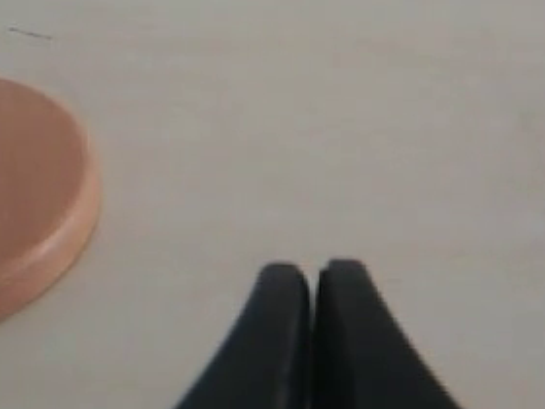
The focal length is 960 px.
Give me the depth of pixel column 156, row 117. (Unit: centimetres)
Roughly 42.0 centimetres from the viewpoint.
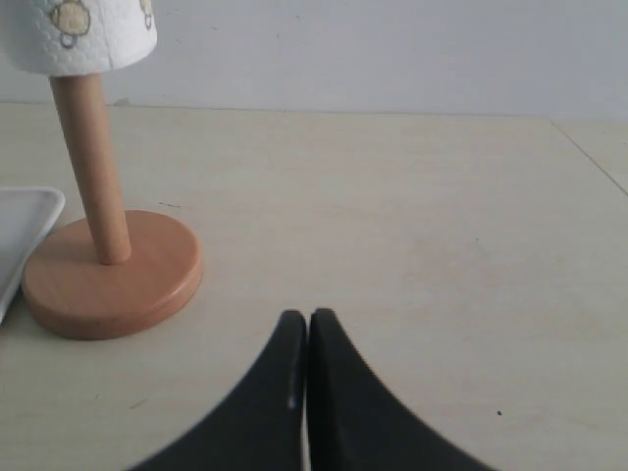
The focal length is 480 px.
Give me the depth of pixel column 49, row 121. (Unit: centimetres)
Roughly 61.7 centimetres from the viewpoint.
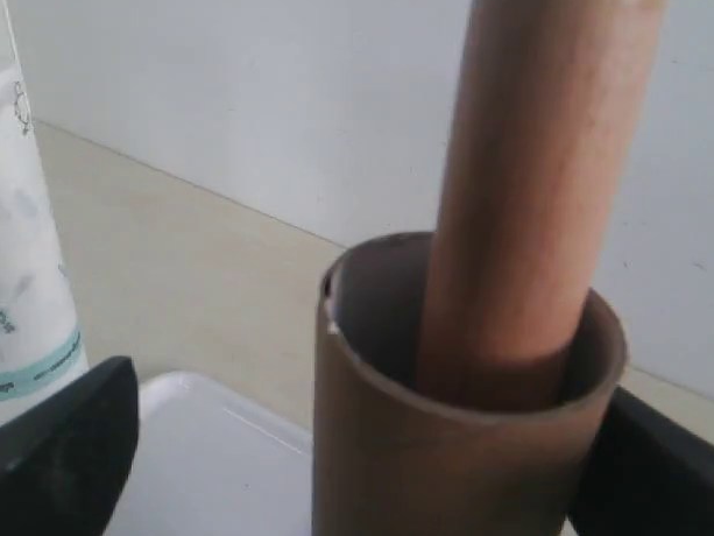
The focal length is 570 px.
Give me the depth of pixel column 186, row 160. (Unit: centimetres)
Roughly 74.6 centimetres from the viewpoint.
